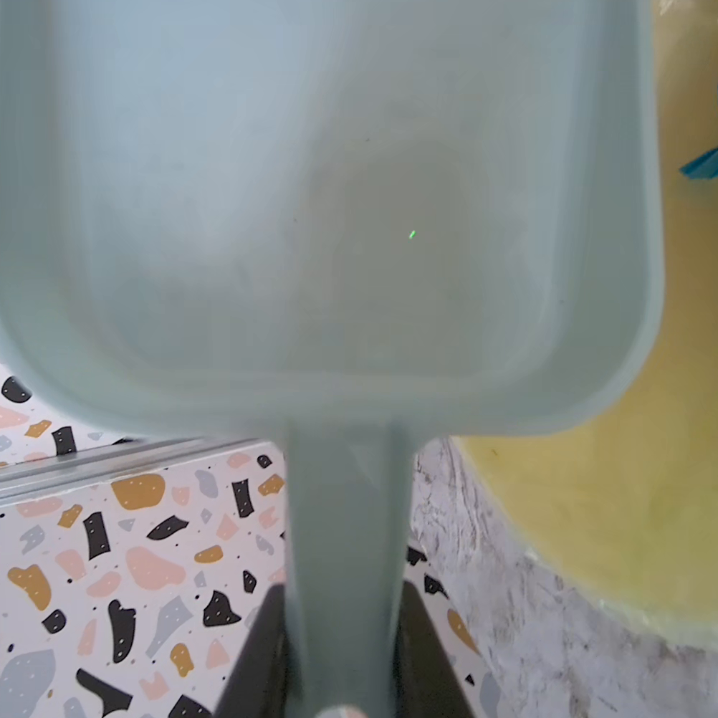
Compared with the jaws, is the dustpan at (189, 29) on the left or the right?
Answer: left
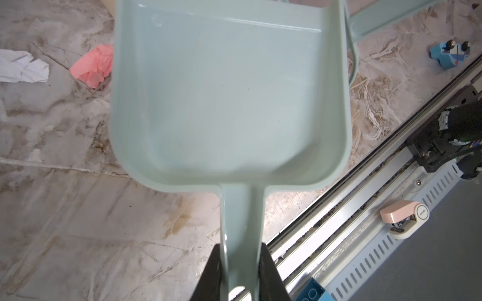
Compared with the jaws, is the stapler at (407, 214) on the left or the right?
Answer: right
